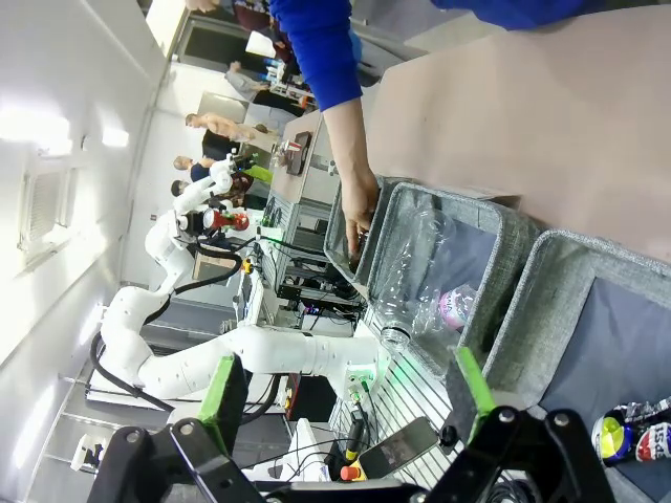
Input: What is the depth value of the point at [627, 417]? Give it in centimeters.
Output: 24.3
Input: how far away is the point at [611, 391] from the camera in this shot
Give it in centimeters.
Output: 29.4
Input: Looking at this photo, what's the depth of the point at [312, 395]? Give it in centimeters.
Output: 227.4
